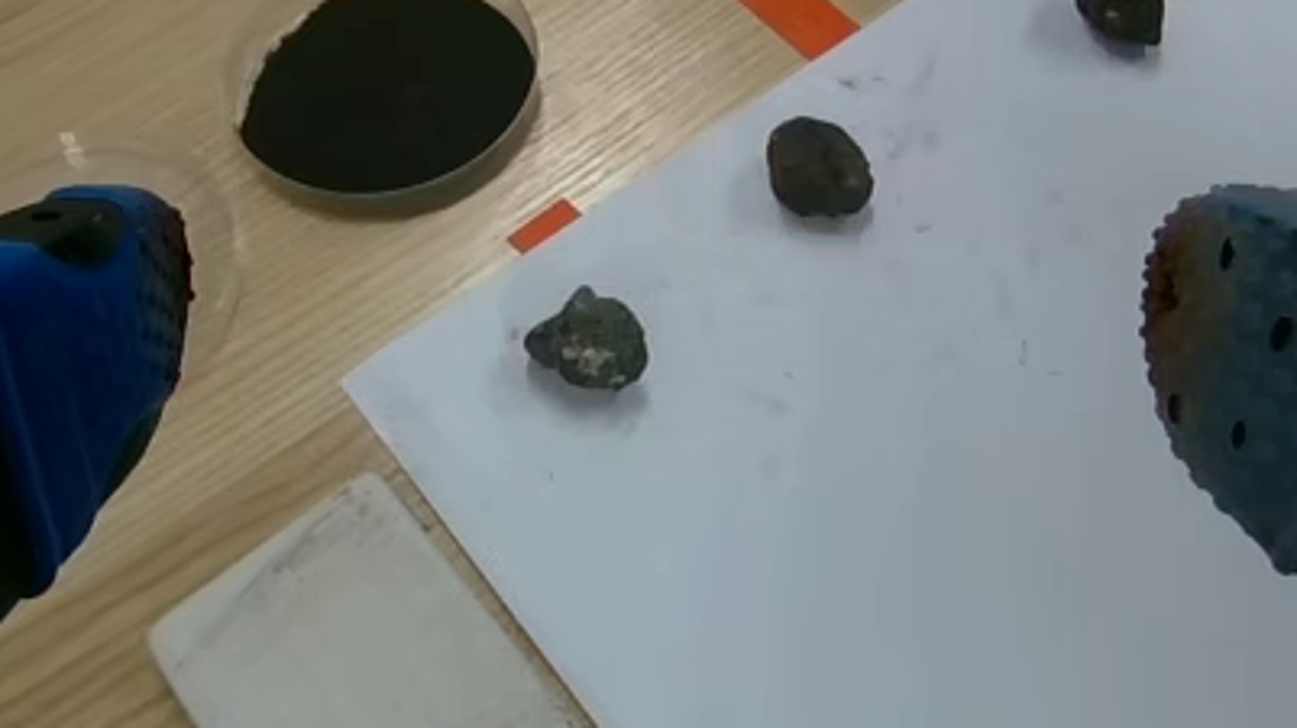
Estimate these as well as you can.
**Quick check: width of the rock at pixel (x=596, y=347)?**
24 mm

